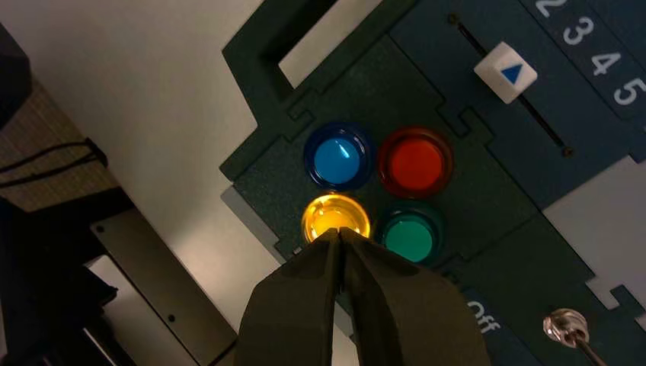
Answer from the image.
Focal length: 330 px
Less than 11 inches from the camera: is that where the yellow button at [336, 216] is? yes
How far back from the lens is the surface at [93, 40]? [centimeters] 25.3 centimeters
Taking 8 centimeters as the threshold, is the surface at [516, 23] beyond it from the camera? yes
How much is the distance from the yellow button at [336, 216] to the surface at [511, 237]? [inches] 3.1 inches
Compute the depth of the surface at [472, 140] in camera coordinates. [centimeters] 13.6 centimeters
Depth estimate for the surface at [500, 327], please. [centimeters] 15.2 centimeters
